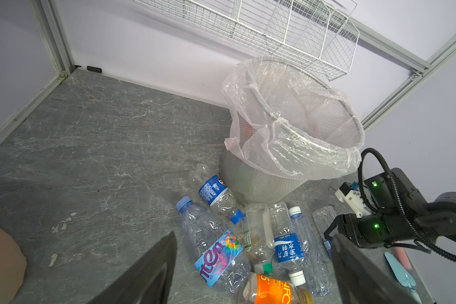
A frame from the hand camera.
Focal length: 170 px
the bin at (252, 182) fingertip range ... 12 inches.
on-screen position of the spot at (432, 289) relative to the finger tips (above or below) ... Below.
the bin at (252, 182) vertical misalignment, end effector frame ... Down: 6 inches.
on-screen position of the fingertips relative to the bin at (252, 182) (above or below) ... Below.
